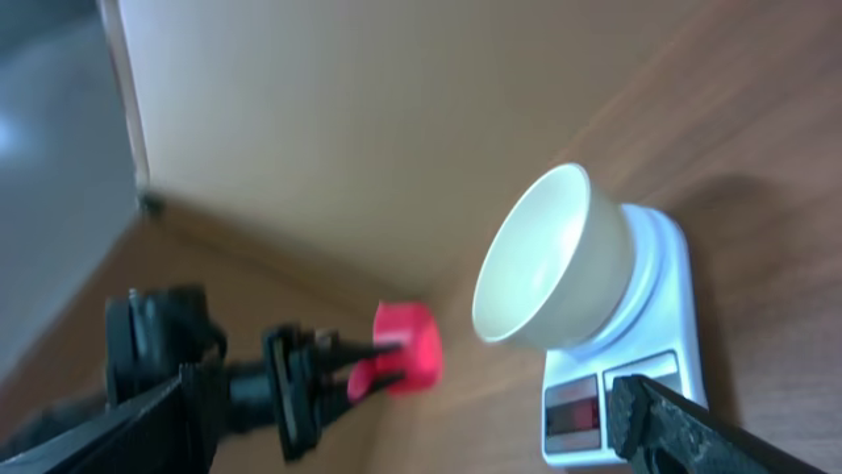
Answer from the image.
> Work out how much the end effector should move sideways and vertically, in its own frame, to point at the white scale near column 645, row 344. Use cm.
In gripper coordinates, pointing the fingers straight at the white scale near column 645, row 344 calls for a shift of 16.3cm to the right and 12.6cm down.
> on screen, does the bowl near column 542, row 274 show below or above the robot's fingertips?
The bowl near column 542, row 274 appears above the robot's fingertips in the image.
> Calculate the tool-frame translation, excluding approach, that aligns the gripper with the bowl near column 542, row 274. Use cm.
The in-plane displacement from the gripper axis to the bowl near column 542, row 274 amounts to 12.6cm to the right and 14.5cm down.
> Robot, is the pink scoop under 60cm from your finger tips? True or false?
True.
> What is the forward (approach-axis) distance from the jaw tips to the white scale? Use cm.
Something like 17.4cm.
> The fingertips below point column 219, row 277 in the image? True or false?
True.
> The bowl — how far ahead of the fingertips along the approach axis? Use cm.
Looks like 30.9cm.
